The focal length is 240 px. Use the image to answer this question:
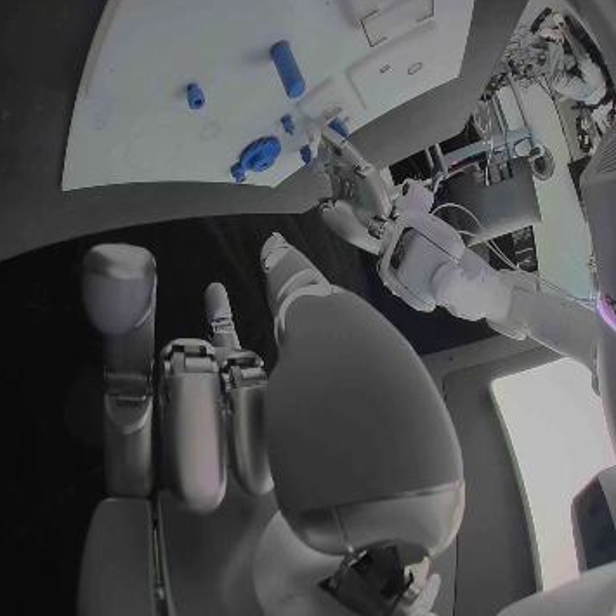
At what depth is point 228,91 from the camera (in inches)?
6.40

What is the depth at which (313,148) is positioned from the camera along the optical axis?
374 mm

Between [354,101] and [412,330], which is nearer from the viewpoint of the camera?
[354,101]

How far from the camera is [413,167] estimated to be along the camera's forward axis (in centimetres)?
189.7

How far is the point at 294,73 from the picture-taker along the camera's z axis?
0.459 feet

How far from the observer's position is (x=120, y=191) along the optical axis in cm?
21.1

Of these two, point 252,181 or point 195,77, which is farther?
point 252,181

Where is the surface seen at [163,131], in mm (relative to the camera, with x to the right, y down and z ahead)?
(-131, -138, 170)

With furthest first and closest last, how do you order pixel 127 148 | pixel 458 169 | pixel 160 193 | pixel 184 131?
pixel 458 169 > pixel 160 193 > pixel 184 131 > pixel 127 148

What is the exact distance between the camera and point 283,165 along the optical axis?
398 mm

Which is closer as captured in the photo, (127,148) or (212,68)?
(212,68)

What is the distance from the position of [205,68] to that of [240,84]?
0.042 m

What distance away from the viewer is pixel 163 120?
159mm

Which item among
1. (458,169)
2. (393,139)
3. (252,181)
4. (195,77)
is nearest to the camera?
(195,77)

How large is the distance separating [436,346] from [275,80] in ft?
10.326

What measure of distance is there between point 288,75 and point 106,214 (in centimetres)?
26.7

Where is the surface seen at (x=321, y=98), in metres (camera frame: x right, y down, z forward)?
(0.022, -0.199, 0.237)

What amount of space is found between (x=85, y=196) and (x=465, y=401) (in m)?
2.525

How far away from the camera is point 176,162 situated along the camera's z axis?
0.743 feet

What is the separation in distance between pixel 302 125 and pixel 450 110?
36.1 centimetres

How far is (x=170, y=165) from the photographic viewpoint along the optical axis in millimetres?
224

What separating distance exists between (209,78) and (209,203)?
0.285m

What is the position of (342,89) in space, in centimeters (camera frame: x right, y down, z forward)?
(4.8, -21.3, 24.0)
